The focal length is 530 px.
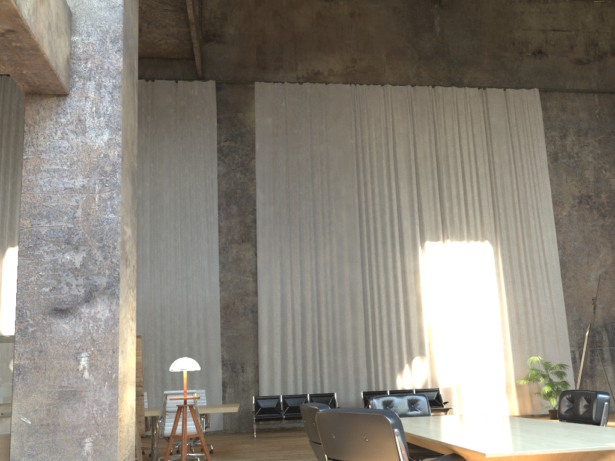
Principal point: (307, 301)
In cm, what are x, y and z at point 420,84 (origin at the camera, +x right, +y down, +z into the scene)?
(301, -582, 1411)

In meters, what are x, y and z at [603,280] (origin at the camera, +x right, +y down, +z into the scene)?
(7.73, -0.55, 13.79)

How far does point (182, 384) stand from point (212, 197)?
452cm

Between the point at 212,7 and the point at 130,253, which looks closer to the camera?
the point at 130,253

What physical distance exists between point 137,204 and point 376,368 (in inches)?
272

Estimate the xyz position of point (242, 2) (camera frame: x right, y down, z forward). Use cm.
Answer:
(-172, -788, 1389)

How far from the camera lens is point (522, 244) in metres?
13.5

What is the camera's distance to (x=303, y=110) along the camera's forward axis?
13.4 metres

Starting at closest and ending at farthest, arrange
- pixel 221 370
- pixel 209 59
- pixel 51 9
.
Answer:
1. pixel 51 9
2. pixel 221 370
3. pixel 209 59

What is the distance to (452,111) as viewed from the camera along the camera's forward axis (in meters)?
13.9

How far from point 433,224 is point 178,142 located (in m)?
6.64

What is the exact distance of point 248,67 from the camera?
1362 cm

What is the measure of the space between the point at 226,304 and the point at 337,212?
3548 mm

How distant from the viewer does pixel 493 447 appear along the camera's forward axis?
7.85 feet

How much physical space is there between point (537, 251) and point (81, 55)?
12.2 metres

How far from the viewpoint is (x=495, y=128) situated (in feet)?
45.8

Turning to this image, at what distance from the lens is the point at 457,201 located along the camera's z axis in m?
13.5

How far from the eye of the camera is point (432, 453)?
461 centimetres

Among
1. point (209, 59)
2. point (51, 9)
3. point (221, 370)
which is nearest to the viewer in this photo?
point (51, 9)

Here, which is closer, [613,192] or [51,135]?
[51,135]

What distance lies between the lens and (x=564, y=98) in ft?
47.7

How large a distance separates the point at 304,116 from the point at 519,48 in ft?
21.4

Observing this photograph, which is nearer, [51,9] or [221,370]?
[51,9]
